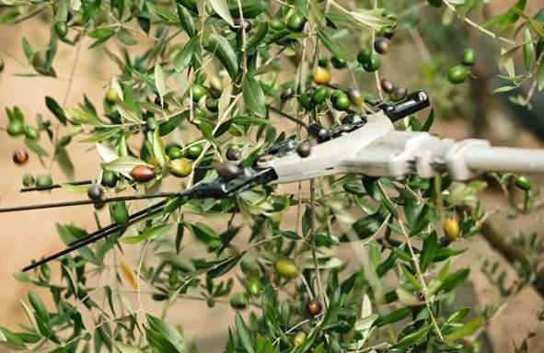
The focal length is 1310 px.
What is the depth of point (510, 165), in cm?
102.6
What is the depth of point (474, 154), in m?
1.048
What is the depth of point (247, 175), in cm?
115.4
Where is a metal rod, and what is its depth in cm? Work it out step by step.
Pixel: (88, 241)
Opposite edges: (22, 270), (160, 208)
Size in pixels = sqrt((160 - 22)^2 + (270 - 208)^2) = 151 px
True size ≈ 14.5 cm
Depth = focal length * true size / size in pixels = 1310 * 14.5 / 151 = 125.8 cm
